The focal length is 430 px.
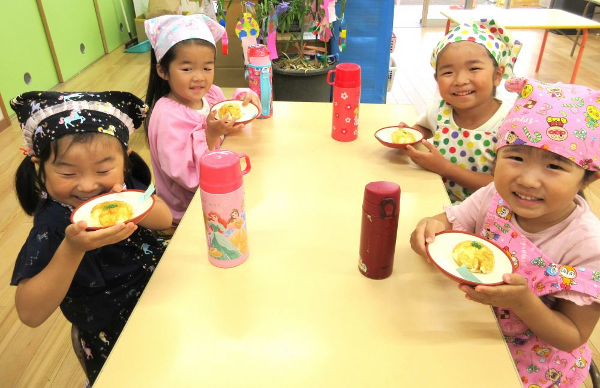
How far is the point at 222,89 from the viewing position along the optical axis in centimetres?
232

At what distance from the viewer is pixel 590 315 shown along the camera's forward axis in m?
0.82

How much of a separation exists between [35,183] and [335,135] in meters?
0.89

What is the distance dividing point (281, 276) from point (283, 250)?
0.08m

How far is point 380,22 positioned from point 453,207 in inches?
79.7

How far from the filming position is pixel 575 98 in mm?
824

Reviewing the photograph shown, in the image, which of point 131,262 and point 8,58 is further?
point 8,58

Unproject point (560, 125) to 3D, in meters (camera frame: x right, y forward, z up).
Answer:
(0.49, 0.82, 0.13)

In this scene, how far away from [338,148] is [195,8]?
4.37m

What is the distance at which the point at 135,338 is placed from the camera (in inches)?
30.2

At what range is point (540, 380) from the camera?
969 millimetres

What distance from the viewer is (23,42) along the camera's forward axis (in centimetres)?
350

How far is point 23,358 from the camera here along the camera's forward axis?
1.63 meters

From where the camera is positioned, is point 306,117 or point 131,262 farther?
point 306,117

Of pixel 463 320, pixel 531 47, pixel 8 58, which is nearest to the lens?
pixel 463 320

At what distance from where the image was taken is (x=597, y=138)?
81 centimetres

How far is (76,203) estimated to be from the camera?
1006mm

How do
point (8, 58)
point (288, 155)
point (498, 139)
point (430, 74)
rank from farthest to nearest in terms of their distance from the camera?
point (430, 74) > point (8, 58) > point (288, 155) > point (498, 139)

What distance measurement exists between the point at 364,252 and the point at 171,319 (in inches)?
15.5

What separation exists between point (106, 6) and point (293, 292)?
5.06 meters

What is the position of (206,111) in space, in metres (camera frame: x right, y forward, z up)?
(-0.35, 1.61, 0.31)

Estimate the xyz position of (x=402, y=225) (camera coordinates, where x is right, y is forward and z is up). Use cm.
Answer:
(25, 106, -8)

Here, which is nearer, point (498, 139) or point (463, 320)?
point (463, 320)
